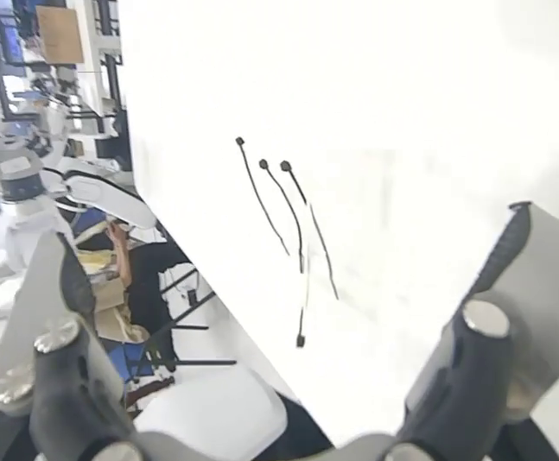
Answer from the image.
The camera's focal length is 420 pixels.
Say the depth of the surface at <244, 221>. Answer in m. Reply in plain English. From the viewpoint of this photo, the surface at <244, 221> is 0.353 m away.
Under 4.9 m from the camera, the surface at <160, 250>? Yes.
